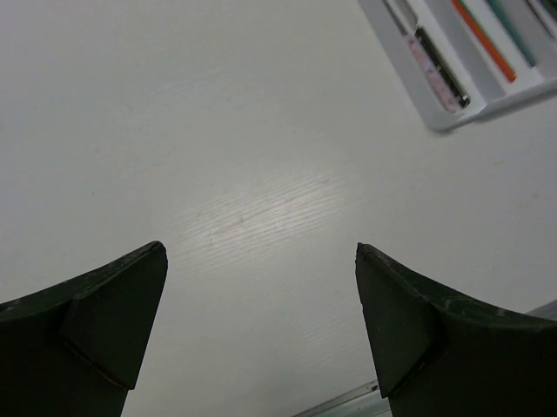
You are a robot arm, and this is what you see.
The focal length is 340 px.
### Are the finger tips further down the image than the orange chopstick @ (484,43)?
Yes.

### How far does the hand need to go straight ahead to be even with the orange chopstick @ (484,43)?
The orange chopstick @ (484,43) is 353 mm ahead.

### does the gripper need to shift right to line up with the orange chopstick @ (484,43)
yes

